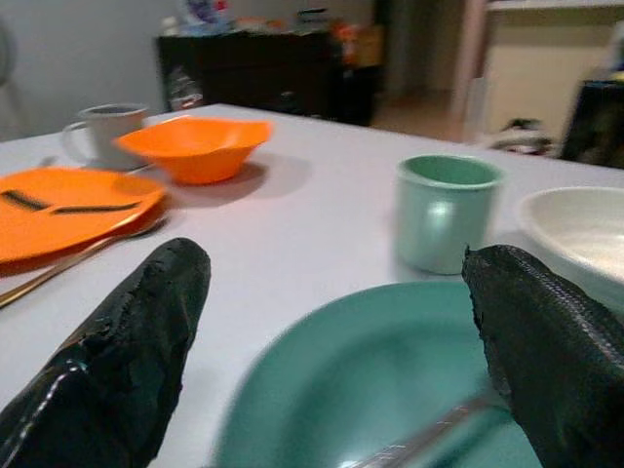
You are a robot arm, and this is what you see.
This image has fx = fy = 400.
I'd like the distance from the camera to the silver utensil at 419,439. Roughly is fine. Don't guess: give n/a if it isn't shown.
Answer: 7 in
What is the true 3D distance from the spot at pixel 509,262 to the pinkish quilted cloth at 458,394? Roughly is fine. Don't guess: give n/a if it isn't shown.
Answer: n/a
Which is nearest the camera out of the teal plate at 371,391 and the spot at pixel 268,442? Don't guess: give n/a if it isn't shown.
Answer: the spot at pixel 268,442
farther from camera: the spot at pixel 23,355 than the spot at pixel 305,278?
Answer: no
